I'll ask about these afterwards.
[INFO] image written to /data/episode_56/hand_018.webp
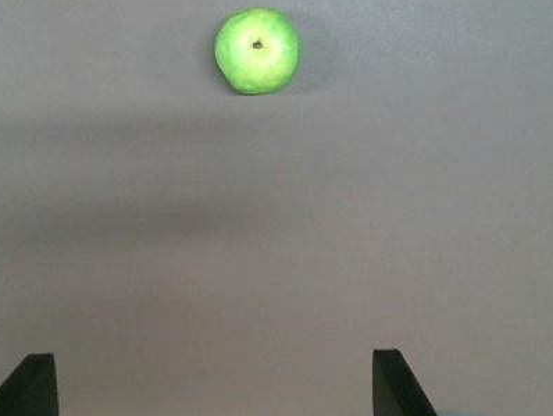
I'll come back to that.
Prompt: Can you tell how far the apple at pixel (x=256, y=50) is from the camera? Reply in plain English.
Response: The camera is separated from the apple at pixel (x=256, y=50) by 44.6 centimetres.

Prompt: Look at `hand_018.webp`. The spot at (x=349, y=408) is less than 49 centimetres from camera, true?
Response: no

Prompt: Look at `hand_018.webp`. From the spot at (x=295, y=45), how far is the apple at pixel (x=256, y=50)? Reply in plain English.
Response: The segment joining the spot at (x=295, y=45) and the apple at pixel (x=256, y=50) has a length of 3.5 centimetres.

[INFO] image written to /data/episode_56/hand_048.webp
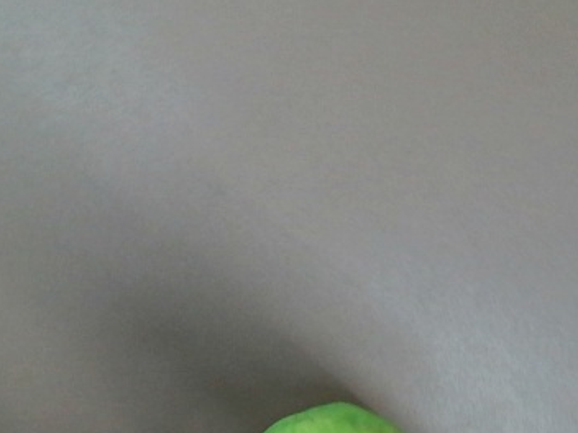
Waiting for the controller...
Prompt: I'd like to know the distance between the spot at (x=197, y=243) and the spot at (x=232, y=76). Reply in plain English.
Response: The actual distance between the spot at (x=197, y=243) and the spot at (x=232, y=76) is close to 8.1 centimetres.

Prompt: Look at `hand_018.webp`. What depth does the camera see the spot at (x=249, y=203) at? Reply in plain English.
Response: Relative to the camera, the spot at (x=249, y=203) sits at a depth of 55.6 centimetres.

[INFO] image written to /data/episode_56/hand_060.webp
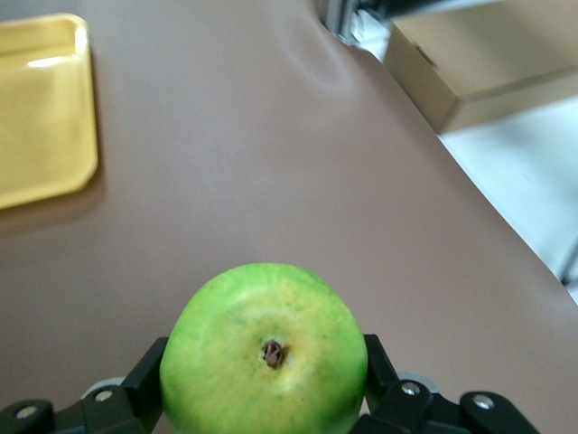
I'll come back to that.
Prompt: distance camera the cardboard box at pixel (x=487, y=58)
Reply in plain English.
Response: The scene depth at the cardboard box at pixel (x=487, y=58) is 43.7 centimetres.

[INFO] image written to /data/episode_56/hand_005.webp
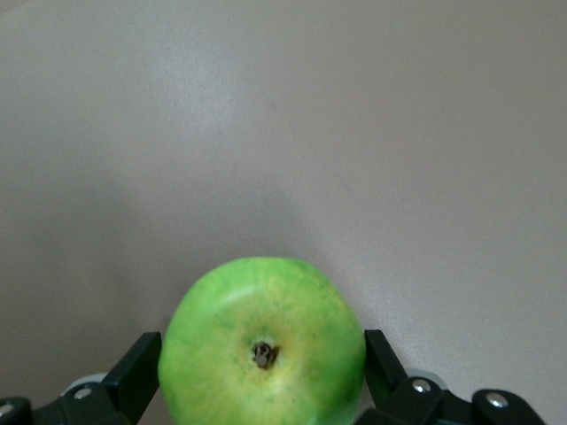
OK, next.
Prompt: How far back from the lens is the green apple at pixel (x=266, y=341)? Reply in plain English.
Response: The z-distance from the camera to the green apple at pixel (x=266, y=341) is 11.7 centimetres.

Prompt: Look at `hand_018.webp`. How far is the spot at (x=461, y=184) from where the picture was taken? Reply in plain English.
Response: Judging by eye, the spot at (x=461, y=184) is 55.2 centimetres from the camera.

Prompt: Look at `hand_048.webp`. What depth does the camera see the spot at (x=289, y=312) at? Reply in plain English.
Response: The camera sees the spot at (x=289, y=312) at a depth of 27.8 centimetres.

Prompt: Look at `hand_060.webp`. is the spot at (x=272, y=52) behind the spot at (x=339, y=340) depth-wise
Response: yes

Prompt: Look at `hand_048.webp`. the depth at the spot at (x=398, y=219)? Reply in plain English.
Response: The estimated depth of the spot at (x=398, y=219) from the camera is 28.0 centimetres.

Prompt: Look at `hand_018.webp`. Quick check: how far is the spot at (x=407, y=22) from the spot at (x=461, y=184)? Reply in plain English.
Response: A string stretched from the spot at (x=407, y=22) to the spot at (x=461, y=184) would measure 17.0 centimetres.

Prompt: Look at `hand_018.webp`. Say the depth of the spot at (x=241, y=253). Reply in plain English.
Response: The distance between the lens and the spot at (x=241, y=253) is 57.2 centimetres.

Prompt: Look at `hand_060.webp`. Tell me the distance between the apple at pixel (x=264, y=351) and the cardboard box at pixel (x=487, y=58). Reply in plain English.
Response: From the apple at pixel (x=264, y=351) to the cardboard box at pixel (x=487, y=58) it is 48.2 centimetres.

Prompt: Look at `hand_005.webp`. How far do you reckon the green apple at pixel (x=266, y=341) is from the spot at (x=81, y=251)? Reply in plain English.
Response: A string stretched from the green apple at pixel (x=266, y=341) to the spot at (x=81, y=251) would measure 13.7 centimetres.

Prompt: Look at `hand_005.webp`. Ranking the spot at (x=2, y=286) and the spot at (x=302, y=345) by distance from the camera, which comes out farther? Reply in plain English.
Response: Of the spot at (x=2, y=286) and the spot at (x=302, y=345), the more remote from the camera is the spot at (x=2, y=286).

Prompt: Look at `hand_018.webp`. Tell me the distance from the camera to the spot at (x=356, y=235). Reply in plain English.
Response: The spot at (x=356, y=235) lies at roughly 56.7 centimetres from the camera.

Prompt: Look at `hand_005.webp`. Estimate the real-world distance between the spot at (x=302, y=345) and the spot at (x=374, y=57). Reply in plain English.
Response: As the crow flies, the spot at (x=302, y=345) to the spot at (x=374, y=57) is 18.7 centimetres.

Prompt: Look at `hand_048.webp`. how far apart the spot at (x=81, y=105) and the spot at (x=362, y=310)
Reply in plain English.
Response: The real-world distance between the spot at (x=81, y=105) and the spot at (x=362, y=310) is approximately 16.5 centimetres.

